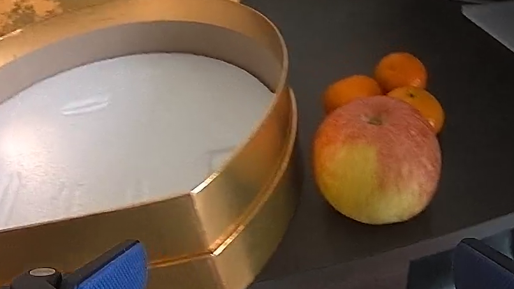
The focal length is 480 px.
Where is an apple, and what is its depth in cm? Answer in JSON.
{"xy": [374, 148], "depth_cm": 26.1}
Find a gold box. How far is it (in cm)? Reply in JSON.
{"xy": [207, 240], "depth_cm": 22.6}
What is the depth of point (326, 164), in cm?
27.5
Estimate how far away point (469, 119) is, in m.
0.371
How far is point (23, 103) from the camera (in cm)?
42.5
